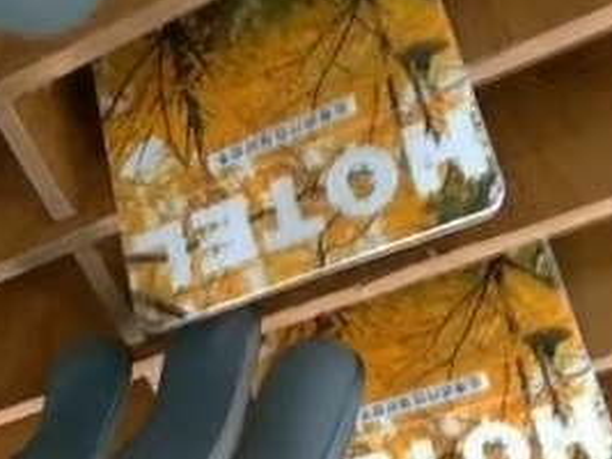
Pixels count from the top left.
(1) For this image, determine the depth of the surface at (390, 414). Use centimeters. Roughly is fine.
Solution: approximately 17 centimeters
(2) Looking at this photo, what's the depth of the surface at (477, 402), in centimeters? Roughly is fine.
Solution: approximately 17 centimeters
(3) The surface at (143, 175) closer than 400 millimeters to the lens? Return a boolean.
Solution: true
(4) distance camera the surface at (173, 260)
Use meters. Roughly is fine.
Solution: approximately 0.16 meters
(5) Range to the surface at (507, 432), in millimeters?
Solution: approximately 165 millimeters
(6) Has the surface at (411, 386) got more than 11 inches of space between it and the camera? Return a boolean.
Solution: false
